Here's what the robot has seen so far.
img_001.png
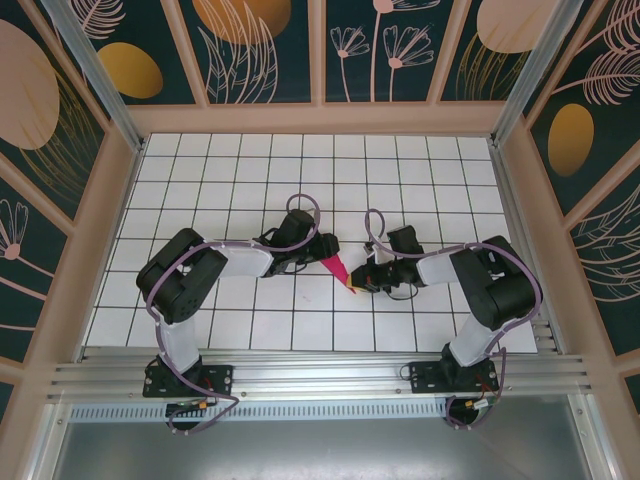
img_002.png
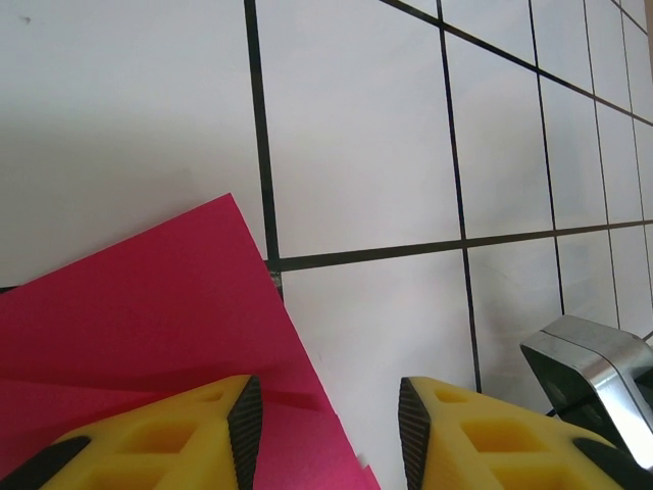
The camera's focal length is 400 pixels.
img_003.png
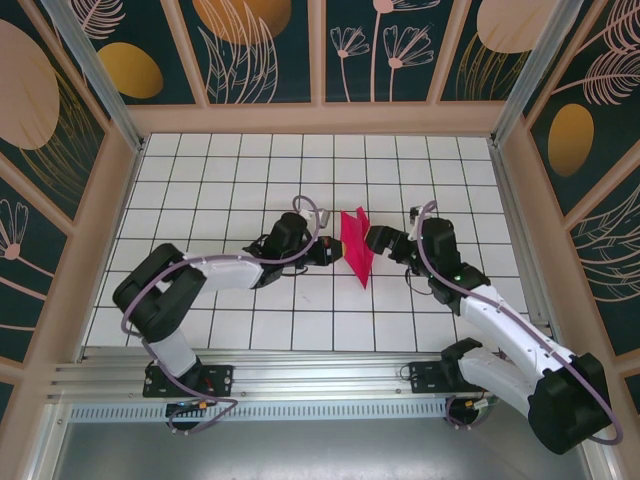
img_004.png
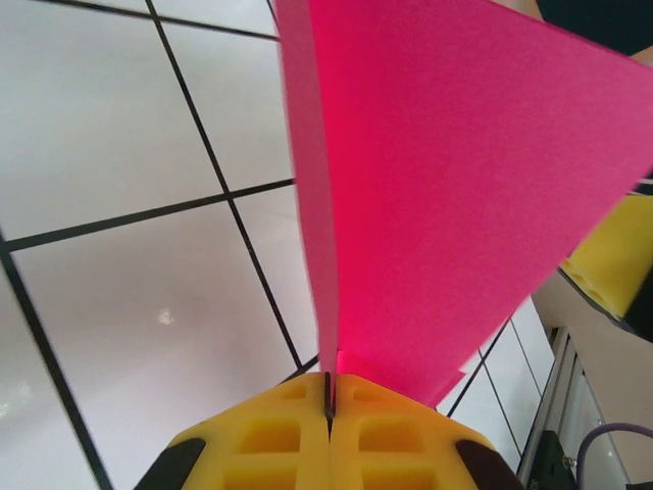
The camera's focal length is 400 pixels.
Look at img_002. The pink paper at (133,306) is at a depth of 92 millimeters.
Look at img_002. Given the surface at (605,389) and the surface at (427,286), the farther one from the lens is the surface at (427,286).
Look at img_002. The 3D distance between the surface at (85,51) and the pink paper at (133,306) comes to 59 millimeters.
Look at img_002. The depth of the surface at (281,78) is 125 millimeters.
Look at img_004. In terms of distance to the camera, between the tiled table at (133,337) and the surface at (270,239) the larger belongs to the surface at (270,239).
